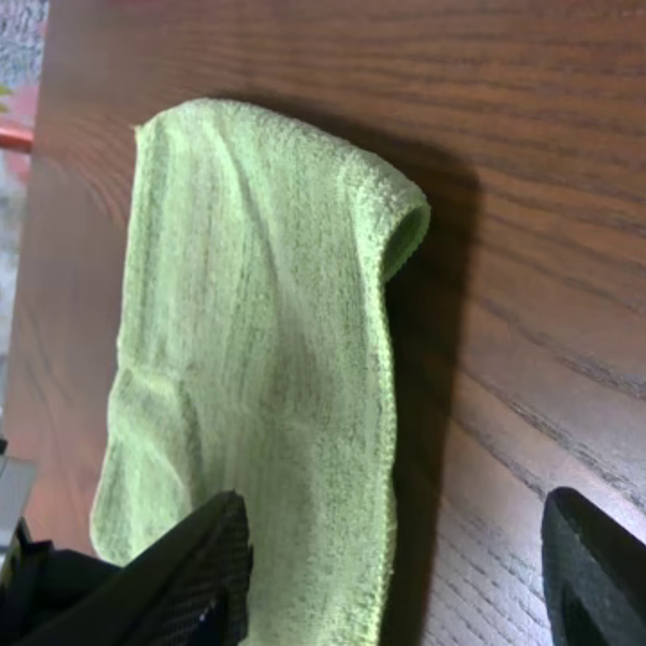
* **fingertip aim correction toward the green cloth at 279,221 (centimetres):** left 4 / up 1
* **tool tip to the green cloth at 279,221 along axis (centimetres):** 15
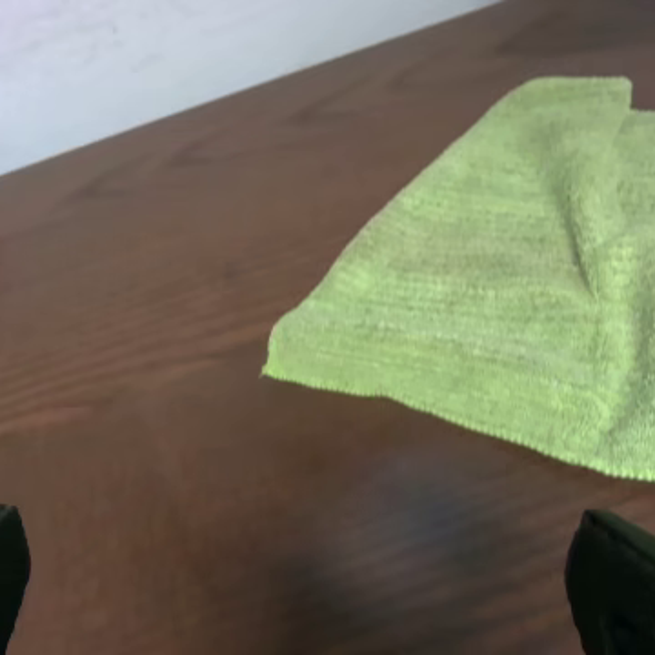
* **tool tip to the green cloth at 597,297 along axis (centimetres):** 20
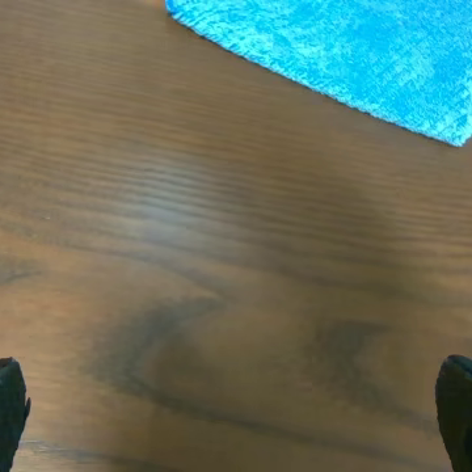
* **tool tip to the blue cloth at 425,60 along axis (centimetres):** 21
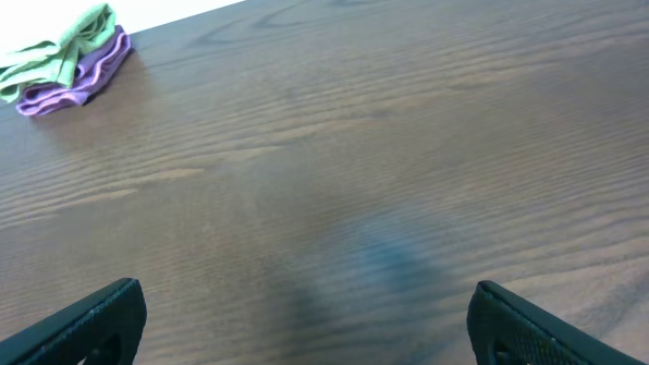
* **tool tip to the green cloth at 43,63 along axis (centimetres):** 32
